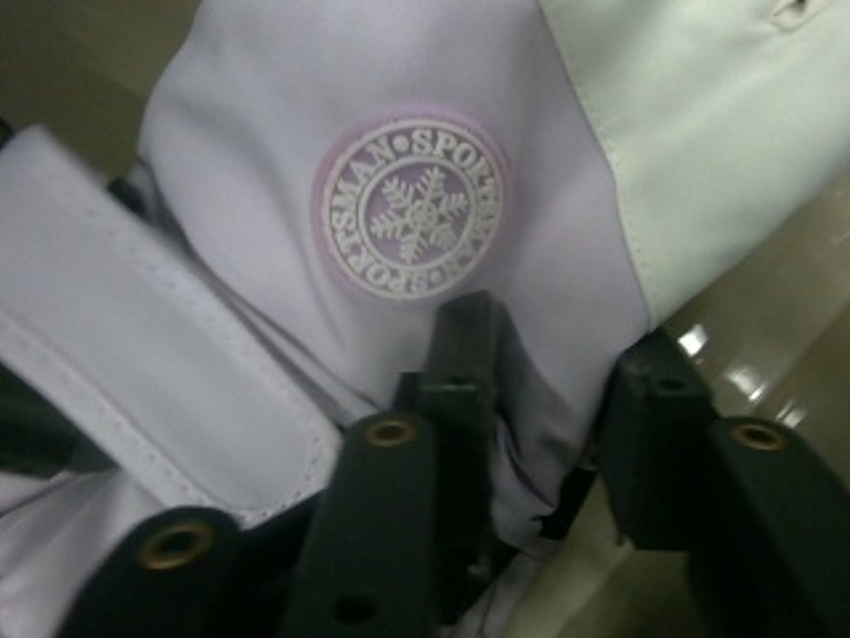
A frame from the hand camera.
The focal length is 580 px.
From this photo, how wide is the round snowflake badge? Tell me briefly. About 1.0 in, judging by the image.
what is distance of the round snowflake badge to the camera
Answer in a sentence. The camera is 3.2 in from the round snowflake badge.
